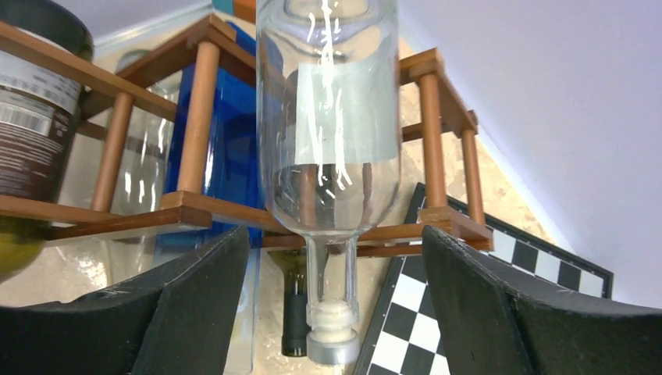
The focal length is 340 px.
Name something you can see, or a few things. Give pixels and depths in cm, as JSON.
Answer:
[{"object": "reddish-brown wooden lattice wine rack", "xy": [201, 117], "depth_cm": 19.6}]

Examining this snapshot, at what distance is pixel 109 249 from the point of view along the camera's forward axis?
30.1cm

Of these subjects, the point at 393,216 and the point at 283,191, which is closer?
the point at 283,191

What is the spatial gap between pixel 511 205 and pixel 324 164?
0.41 meters

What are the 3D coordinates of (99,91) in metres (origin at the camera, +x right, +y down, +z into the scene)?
(-0.196, -0.083, 0.276)

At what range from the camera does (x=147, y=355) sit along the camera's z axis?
2.69 inches

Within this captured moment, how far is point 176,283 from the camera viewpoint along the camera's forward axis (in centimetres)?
8.1

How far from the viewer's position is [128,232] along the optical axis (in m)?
0.21

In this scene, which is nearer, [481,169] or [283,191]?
[283,191]

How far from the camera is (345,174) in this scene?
189mm

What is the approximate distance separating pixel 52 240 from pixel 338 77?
0.24 meters

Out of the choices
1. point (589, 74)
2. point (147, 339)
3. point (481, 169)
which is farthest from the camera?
point (481, 169)

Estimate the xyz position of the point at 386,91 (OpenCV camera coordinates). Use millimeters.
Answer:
(29, -59, 197)

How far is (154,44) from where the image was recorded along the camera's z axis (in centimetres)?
47.0

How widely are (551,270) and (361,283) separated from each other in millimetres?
267

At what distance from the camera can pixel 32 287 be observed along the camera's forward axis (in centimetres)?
35.3

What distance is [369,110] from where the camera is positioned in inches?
7.54

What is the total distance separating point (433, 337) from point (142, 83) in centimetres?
39.8
